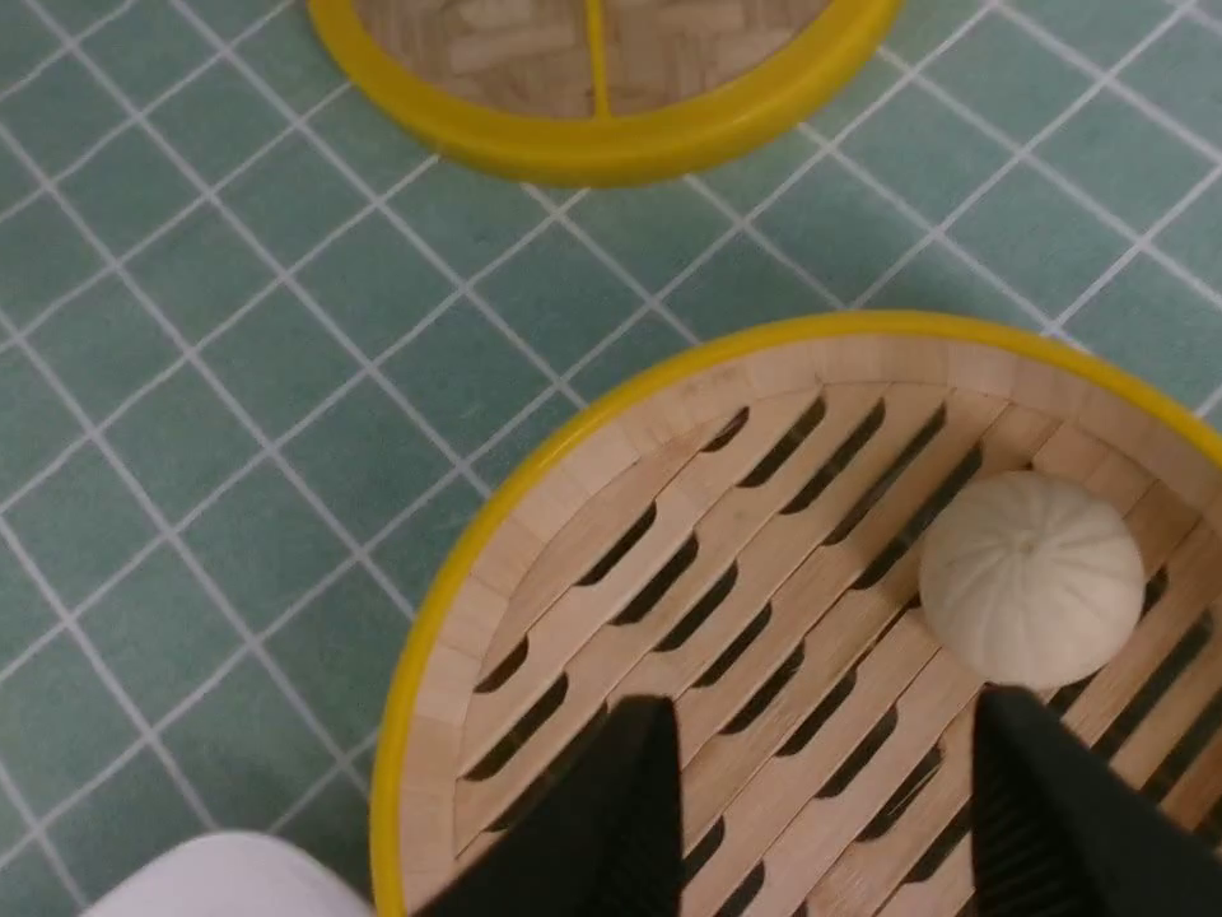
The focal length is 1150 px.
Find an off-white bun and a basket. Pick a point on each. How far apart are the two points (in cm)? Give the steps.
Off-white bun: at (1034, 564), depth ≈ 26.2 cm
Basket: at (682, 564), depth ≈ 31.3 cm
Offset across the image ≈ 8.4 cm
Depth offset = 31.3 − 26.2 = 5.1 cm
Total distance = √(offset across the image² + depth offset²) = √(8.4² + 5.1²) = 9.8 cm
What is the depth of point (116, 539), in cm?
36.4
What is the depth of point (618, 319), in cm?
37.1
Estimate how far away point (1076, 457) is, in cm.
30.8
